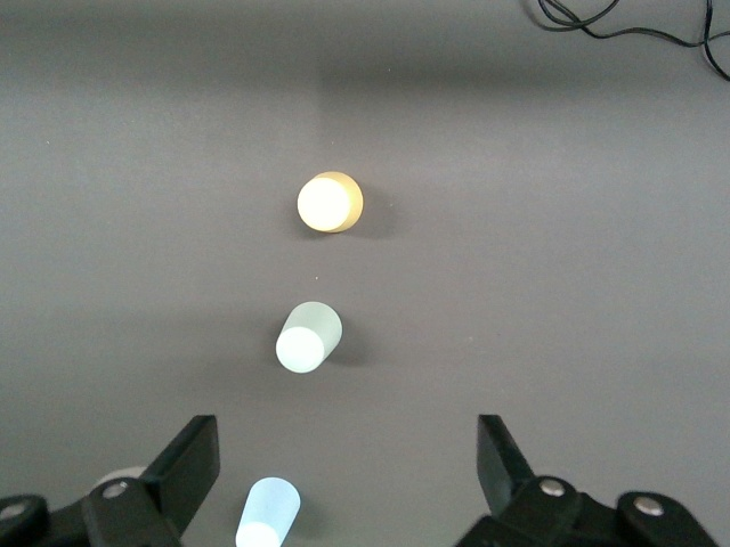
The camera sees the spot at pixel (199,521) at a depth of 26 in.
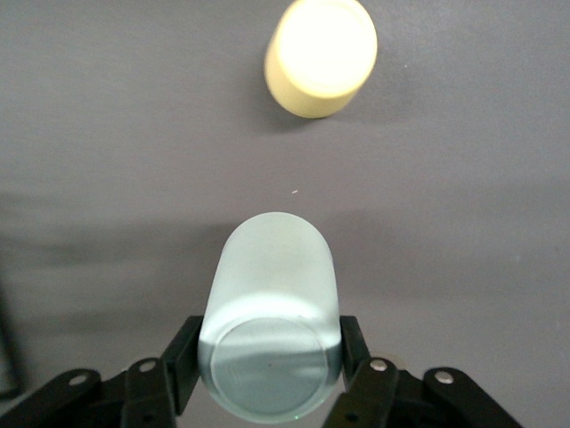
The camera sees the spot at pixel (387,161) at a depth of 12 in.
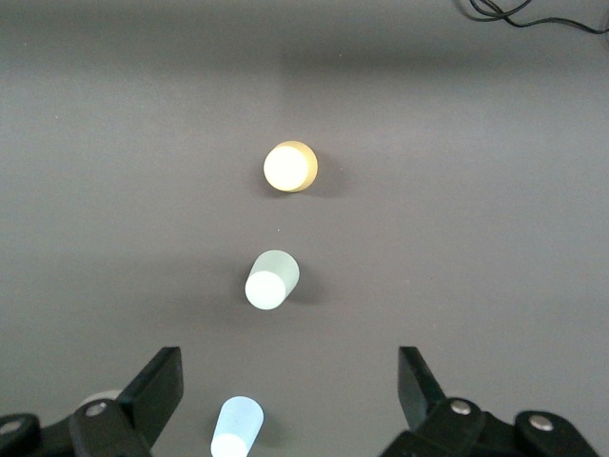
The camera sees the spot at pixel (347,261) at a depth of 23 in.
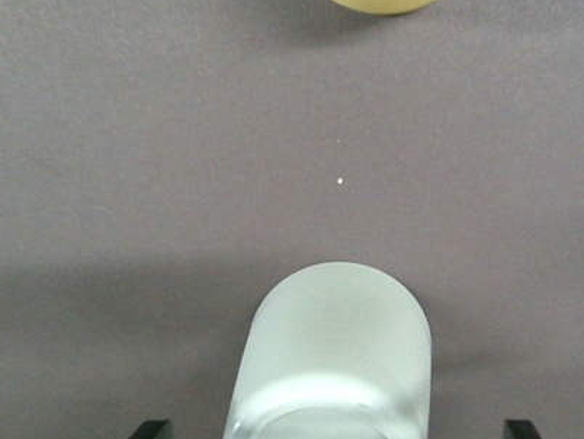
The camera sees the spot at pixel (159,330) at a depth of 9 in.
